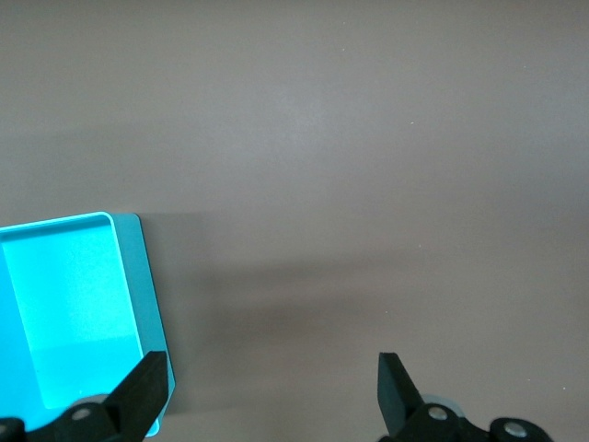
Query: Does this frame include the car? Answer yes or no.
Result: No.
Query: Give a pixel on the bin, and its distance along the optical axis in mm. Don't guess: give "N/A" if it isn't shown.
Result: (138, 295), 506 mm
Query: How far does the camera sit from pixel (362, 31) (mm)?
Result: About 537 mm from the camera.
